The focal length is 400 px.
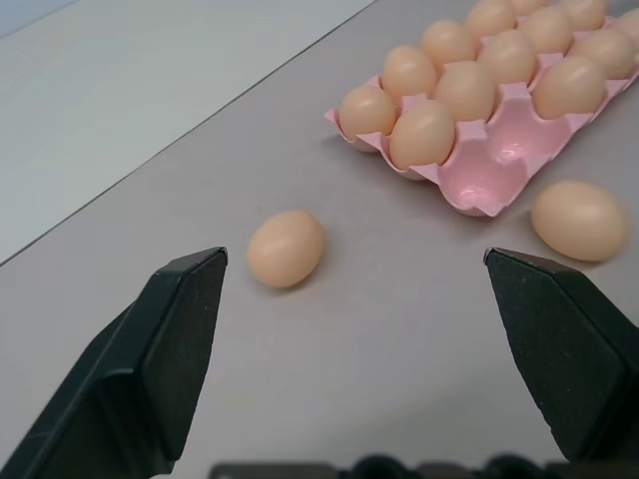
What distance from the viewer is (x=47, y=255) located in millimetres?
267

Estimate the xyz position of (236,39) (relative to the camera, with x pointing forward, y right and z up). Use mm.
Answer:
(417, -88, 216)

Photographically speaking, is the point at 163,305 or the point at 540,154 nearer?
the point at 163,305

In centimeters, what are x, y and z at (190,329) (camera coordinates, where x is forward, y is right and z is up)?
(7.4, -2.4, -1.7)

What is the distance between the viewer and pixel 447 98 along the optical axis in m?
0.247

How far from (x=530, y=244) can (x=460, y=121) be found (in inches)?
3.46

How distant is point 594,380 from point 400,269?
15.6 centimetres

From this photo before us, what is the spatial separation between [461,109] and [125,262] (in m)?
0.235

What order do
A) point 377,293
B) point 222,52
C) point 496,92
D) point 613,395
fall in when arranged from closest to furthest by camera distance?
point 613,395 < point 377,293 < point 496,92 < point 222,52

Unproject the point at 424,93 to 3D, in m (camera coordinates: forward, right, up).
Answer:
(0.264, 0.072, 0.100)

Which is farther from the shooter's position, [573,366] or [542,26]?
[542,26]

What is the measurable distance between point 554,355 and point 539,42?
11.04 inches

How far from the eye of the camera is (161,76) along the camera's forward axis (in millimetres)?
393

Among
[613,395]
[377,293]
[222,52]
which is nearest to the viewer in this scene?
[613,395]

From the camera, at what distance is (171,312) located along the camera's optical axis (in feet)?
0.221

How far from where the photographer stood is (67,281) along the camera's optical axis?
251 millimetres

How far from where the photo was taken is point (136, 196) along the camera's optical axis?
0.290 metres

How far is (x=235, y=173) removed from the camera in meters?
0.288

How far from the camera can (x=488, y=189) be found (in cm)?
23.0

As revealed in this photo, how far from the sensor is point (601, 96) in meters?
0.238

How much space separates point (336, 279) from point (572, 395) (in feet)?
0.516

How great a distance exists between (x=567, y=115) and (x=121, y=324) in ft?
0.862

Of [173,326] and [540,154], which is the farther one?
[540,154]
